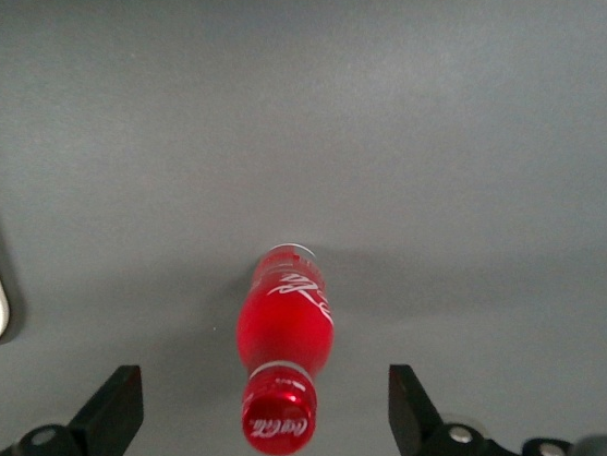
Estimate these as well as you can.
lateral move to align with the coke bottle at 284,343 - right: 9 mm
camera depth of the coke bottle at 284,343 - 186 mm
